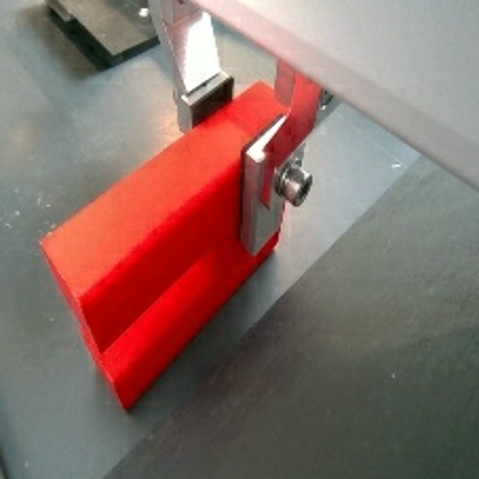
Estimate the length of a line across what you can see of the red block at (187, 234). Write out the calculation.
True span ≈ 6.4 cm
Opposite edges: (138, 169), (231, 292)
Span in the image = √((231 − 138)² + (292 − 169)²) = 154 px
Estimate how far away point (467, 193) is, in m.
0.132
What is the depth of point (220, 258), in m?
0.148
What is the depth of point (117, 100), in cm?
24.3
